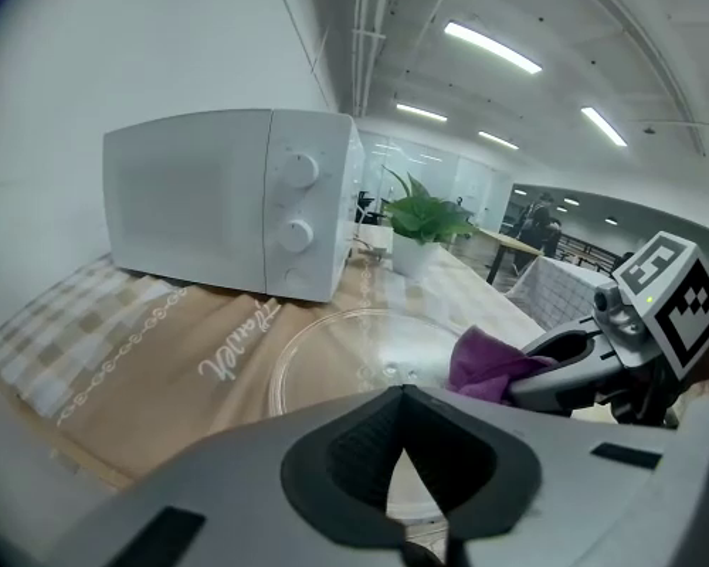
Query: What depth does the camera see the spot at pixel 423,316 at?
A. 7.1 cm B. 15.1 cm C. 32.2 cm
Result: C
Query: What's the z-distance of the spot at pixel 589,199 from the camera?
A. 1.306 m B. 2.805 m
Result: B
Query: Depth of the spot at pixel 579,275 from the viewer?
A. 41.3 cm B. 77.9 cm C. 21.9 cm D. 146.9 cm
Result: B
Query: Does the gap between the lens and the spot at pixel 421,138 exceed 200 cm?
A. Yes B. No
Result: A
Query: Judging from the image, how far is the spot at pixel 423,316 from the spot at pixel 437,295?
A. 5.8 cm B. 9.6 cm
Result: B
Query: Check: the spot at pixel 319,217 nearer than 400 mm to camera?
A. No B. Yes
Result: B
